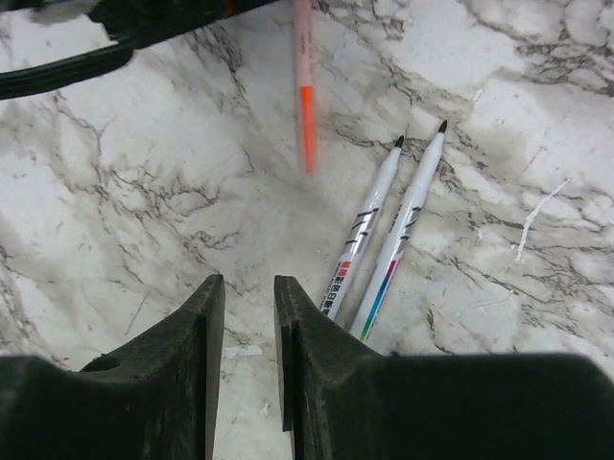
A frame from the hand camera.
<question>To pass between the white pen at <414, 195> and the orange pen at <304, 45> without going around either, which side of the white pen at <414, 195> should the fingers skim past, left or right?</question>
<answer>left</answer>
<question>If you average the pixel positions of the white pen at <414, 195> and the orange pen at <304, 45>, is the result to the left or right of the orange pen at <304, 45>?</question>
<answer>right</answer>
